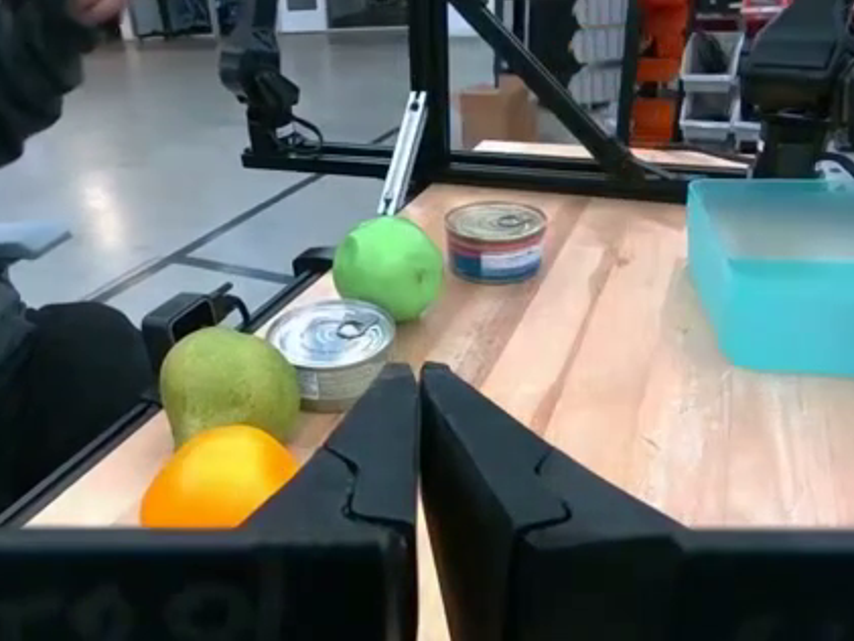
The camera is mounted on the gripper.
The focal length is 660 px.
Prompt: Looking at the picture, what's the actual width of the can @ 495,232 in centimeters?
Response: ~7.8 centimeters

Prompt: Looking at this photo, what's the depth of the orange @ 230,467 in centimeters?
Response: ~27.7 centimeters

Prompt: Tell me how far into the scene the can @ 495,232 sits, measured from the camera. Use centimeters.
Response: ~54.1 centimeters

